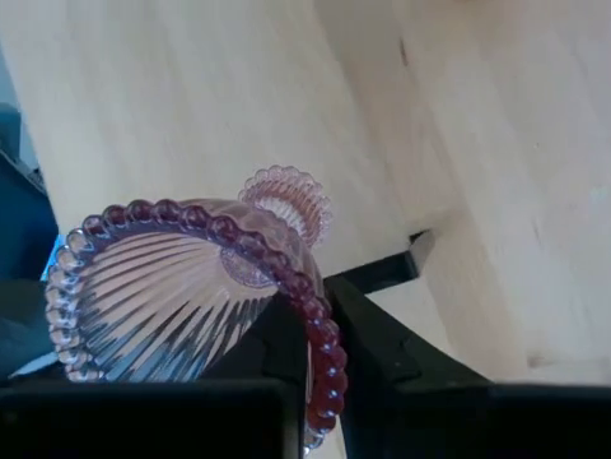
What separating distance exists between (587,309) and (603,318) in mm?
11

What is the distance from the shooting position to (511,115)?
302 millimetres

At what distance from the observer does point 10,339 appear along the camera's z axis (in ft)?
2.621

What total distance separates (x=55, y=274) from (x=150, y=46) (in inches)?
6.53

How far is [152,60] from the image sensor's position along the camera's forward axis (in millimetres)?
222

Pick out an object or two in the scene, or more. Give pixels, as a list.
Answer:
- pinkish-purple glass candle stick holder [175, 293]

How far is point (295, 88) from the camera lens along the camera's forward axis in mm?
197

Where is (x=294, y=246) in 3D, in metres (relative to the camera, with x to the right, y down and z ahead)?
(-0.003, 0.004, 0.097)

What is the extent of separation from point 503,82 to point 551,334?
0.183 m

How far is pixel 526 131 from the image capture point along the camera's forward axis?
0.300 metres

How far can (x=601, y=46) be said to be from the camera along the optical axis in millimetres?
283

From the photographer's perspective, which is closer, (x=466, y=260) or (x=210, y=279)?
(x=210, y=279)

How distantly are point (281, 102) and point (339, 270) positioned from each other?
0.280ft

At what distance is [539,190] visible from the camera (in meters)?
0.300

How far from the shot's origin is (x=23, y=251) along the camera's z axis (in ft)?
2.977

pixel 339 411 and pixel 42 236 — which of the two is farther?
pixel 42 236

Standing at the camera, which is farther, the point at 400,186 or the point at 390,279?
the point at 400,186

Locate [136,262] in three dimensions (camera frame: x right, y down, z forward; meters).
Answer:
(-0.047, 0.009, 0.113)
